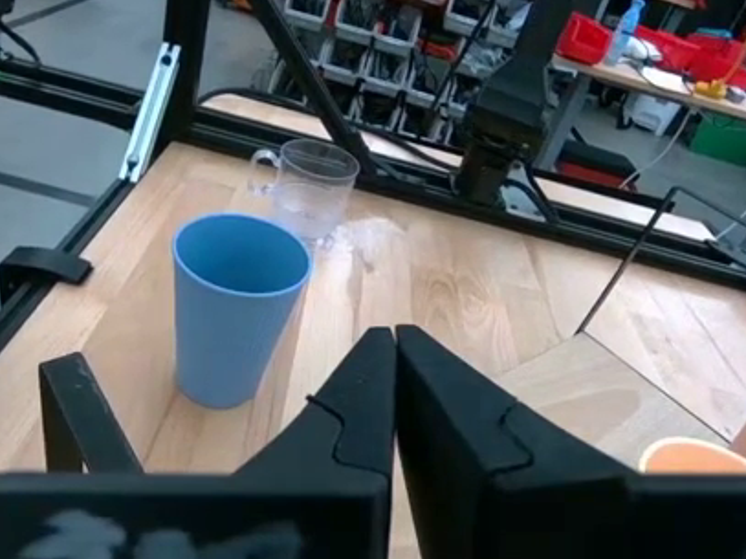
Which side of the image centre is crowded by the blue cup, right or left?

Left.

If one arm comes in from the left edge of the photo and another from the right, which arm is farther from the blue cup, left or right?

Right.

